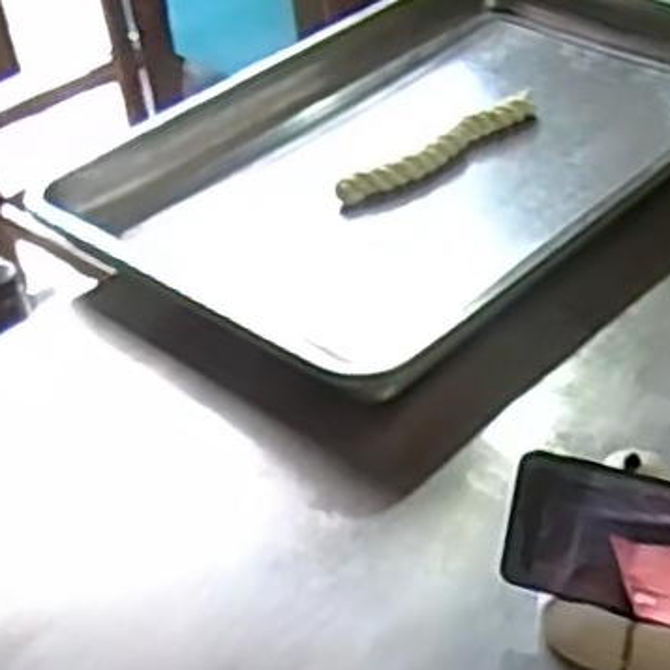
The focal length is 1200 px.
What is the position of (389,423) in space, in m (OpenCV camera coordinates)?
(0.039, 0.062, 0.841)

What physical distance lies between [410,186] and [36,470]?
409 mm

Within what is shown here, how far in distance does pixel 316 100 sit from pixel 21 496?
53.7 centimetres

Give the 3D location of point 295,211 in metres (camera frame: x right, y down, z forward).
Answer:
(-0.032, -0.108, 1.061)

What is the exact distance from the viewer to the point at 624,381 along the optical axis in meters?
0.825

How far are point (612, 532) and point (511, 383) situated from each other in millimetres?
236

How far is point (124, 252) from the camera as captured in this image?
1.007 m

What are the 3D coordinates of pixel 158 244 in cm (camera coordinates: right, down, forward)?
(-14.5, -7.5, 102.5)

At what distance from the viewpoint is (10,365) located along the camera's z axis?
93.7 cm

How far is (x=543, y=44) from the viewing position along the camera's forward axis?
1252 millimetres

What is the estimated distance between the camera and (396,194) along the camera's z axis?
3.474 feet

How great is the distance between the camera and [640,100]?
1.132 metres

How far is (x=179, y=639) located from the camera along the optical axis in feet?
2.322

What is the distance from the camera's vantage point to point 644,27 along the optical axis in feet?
4.058

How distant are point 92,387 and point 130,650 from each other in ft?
0.808

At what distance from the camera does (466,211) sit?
3.354ft
